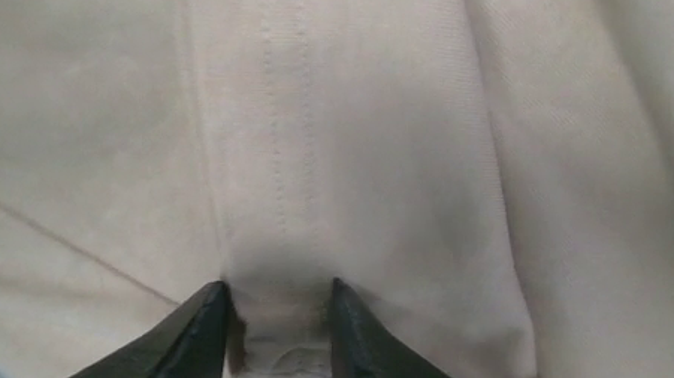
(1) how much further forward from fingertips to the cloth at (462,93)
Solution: I'd say 0.015 m.
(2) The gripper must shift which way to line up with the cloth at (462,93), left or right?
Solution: That's right.
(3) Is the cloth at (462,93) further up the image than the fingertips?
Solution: Yes.
